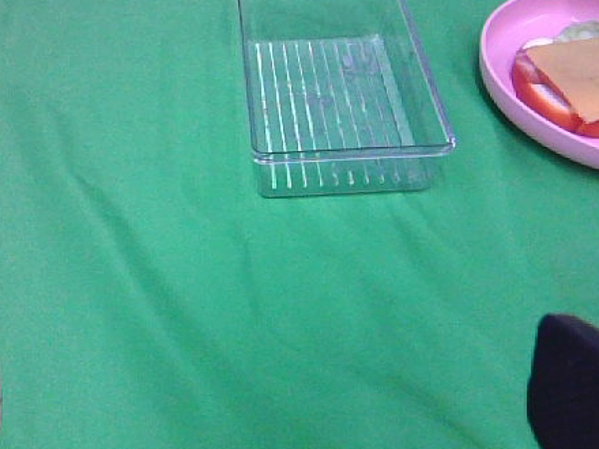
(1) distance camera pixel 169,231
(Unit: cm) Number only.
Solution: 44.0
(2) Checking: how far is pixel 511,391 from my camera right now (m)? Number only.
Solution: 0.391
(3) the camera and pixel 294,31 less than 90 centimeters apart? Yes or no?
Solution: yes
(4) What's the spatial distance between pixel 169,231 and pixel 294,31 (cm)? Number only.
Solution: 22.8
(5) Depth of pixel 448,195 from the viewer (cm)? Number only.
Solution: 47.5
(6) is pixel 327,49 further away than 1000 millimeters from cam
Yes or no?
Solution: no
